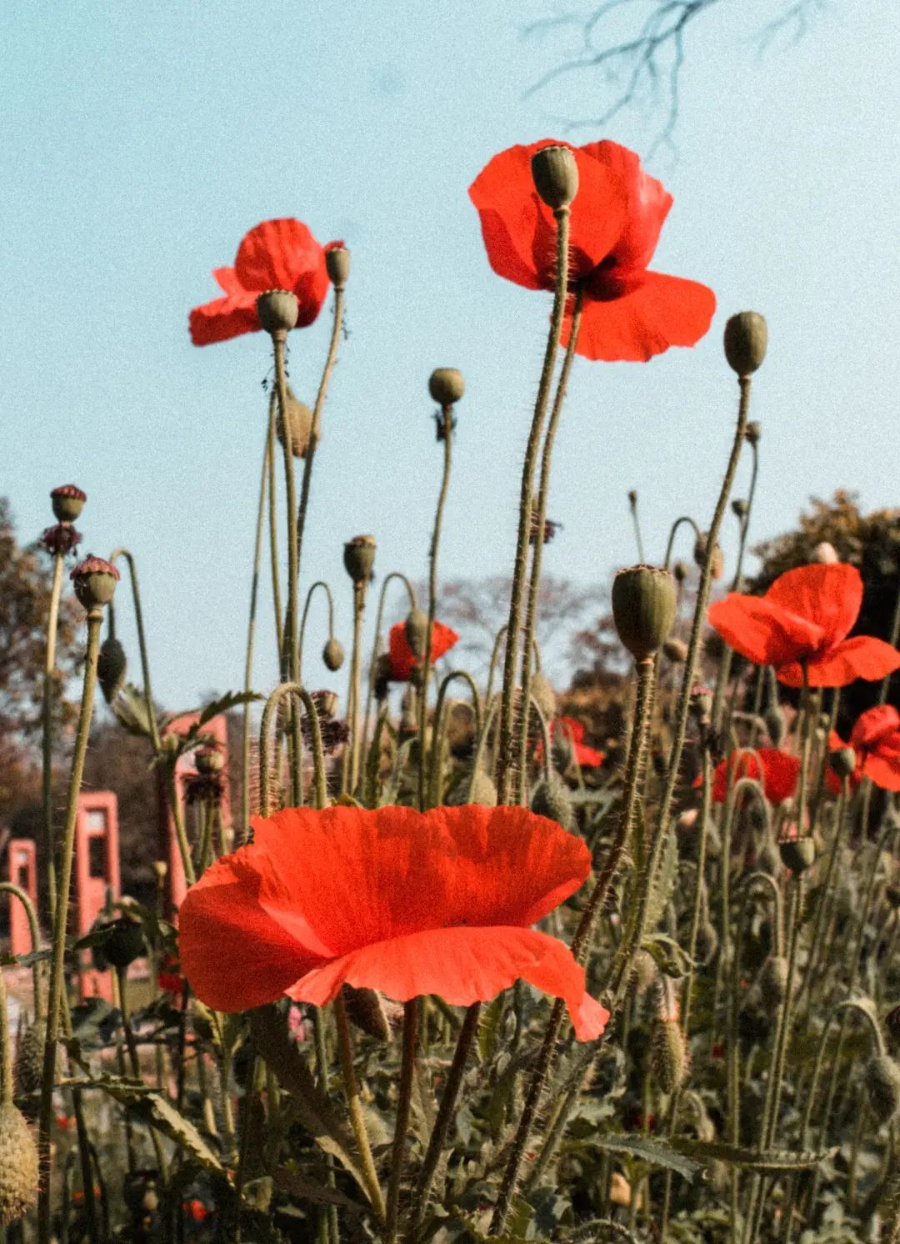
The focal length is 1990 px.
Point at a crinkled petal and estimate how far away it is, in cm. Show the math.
Location: (460, 971)
Edges: (296, 981), (582, 974)
Apparent span = sqrt((582 - 296)**2 + (981 - 974)**2) = 286 px
Physical span ~ 5.2 cm
Depth = focal length * physical span / apparent span = 1990 * 5.2 / 286 = 36.2 cm
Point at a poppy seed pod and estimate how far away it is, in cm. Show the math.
Location: (642, 609)
Edges: (642, 659), (645, 566)
Apparent span = sqrt((645 - 642)**2 + (659 - 566)**2) = 93 px
Physical span ~ 1.9 cm
Depth = focal length * physical span / apparent span = 1990 * 1.9 / 93 = 40.7 cm
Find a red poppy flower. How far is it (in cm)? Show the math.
Location: (388, 910)
Edges: (179, 917), (586, 876)
Apparent span = sqrt((586 - 179)**2 + (917 - 876)**2) = 409 px
Physical span ~ 7.9 cm
Depth = focal length * physical span / apparent span = 1990 * 7.9 / 409 = 38.4 cm
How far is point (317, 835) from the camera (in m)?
0.38
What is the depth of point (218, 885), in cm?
39.1
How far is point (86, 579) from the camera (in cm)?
51.0
